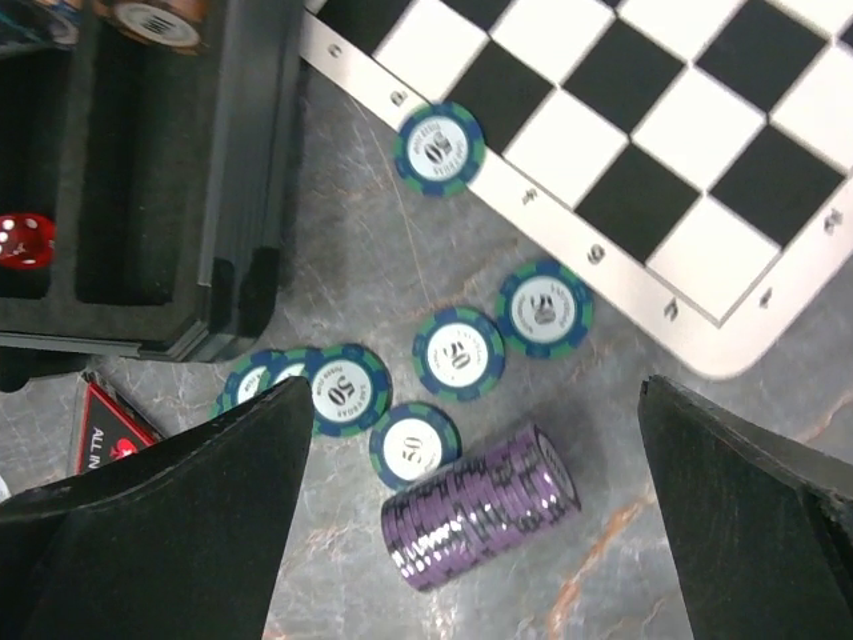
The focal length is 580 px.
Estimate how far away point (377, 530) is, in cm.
25.3
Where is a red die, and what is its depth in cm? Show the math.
Location: (19, 232)
Edge pixels: (19, 214), (19, 268)
Span in the image = 268 - 214 = 54 px
Real span ≈ 2.2 cm
Distance from the camera = focal length × real span / span in the image = 580 × 2.2 / 54 = 23.6 cm
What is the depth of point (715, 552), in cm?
10.2
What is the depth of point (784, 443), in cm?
9.8
